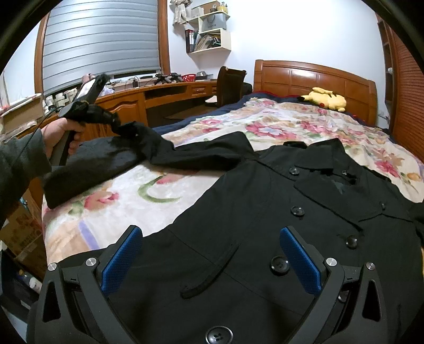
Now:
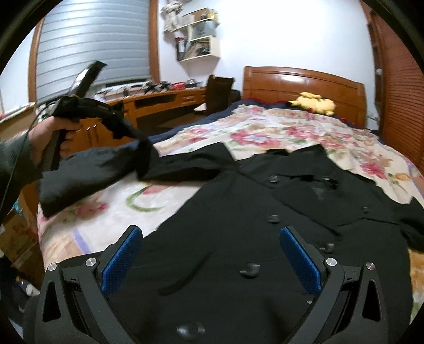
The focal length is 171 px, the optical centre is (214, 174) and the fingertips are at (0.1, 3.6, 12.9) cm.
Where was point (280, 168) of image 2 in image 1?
[300, 161]
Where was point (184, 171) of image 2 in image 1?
[202, 159]
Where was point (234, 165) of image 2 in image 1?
[254, 155]
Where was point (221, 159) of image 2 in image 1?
[240, 149]
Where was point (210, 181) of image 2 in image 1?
[229, 170]
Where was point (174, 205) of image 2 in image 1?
[192, 195]
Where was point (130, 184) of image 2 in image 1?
[142, 174]
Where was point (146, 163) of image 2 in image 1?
[159, 153]
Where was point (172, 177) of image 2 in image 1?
[190, 165]
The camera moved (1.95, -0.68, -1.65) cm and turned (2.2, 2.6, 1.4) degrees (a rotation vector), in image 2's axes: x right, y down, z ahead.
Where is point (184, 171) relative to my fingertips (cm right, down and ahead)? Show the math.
In image 1: (202, 159)
Lens distortion: small
With the camera's turn undone = (202, 159) rotated by (-2.2, -2.6, -1.4) degrees = (194, 166)
Disparity in x = 194 - 184 = 10 px
Pixels from centre = 194 - 214 = -20 px
Depth = (focal length × move right - pixels from centre × move ahead) / disparity = (171 × 1.95 - (-20) × (-1.65)) / 10 = (333.45 - 33) / 10 = 300.45 / 10 = 30.0 cm
Right of the camera = (x - centre x) × depth / focal length = (184 - 214) × 30.0 / 171 = -5.3 cm
Down from the camera = (y - centre y) × depth / focal length = (171 - 174) × 30.0 / 171 = -0.5 cm
From the fingertips = (right, down, depth) - fingertips = (-5.3, -0.5, 30.0) - (0.1, 3.6, 12.9) = (-5.4, -4.1, 17.1) cm
Between the fingers? no
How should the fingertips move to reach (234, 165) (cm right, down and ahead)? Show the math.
In image 1: (254, 155)
Lens distortion: too large to triangulate
Depth ≈ 33.5 cm
Right of the camera = (x - centre x) × depth / focal length = (234 - 214) × 33.5 / 171 = 3.9 cm
Down from the camera = (y - centre y) × depth / focal length = (165 - 174) × 33.5 / 171 = -1.8 cm
From the fingertips = (right, down, depth) - fingertips = (3.9, -1.8, 33.5) - (0.1, 3.6, 12.9) = (3.8, -5.4, 20.6) cm
Between the fingers? no
